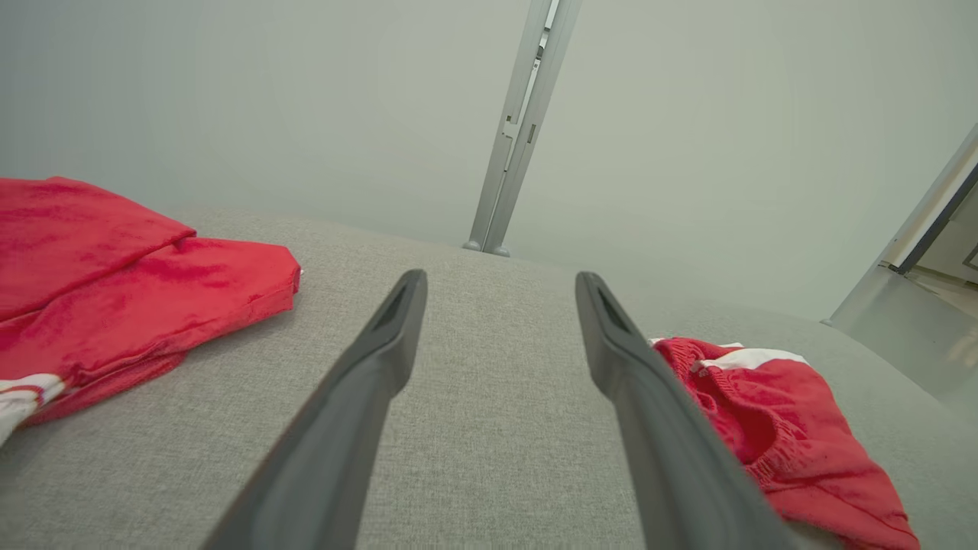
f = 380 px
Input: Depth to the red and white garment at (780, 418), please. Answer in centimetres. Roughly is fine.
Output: 24
